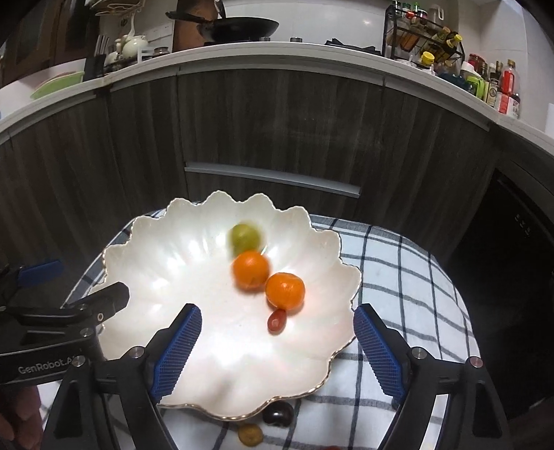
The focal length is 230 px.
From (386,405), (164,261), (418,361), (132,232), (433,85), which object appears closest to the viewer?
(418,361)

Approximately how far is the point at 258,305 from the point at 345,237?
191mm

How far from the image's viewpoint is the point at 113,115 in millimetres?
652

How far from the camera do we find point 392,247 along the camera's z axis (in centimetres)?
34.9

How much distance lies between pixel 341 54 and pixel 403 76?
0.530 ft

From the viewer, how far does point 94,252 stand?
74.1cm

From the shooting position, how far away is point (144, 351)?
0.066m

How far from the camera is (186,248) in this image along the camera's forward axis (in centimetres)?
30.0

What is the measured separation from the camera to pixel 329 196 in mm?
680

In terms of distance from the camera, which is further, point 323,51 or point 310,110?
point 310,110

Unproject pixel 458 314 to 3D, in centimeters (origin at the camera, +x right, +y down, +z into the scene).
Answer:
(26.5, 12.4, 23.1)

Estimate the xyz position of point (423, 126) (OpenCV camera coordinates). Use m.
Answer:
(0.392, -0.275, 0.477)

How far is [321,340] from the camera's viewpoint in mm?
195

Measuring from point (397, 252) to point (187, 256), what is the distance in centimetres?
32.9

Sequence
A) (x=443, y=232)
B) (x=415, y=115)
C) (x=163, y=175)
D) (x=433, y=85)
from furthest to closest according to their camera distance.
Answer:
(x=163, y=175) → (x=443, y=232) → (x=415, y=115) → (x=433, y=85)

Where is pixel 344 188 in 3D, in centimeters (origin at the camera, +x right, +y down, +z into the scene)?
(20.1, -11.2, 65.3)

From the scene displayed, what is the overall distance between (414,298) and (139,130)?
36.79 inches

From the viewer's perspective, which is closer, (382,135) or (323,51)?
(323,51)

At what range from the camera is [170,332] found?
3.20 inches

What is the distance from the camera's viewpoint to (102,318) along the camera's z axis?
0.307 ft

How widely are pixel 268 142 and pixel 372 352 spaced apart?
0.625 metres

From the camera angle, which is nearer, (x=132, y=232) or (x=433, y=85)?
(x=132, y=232)

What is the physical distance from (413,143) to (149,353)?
676 millimetres
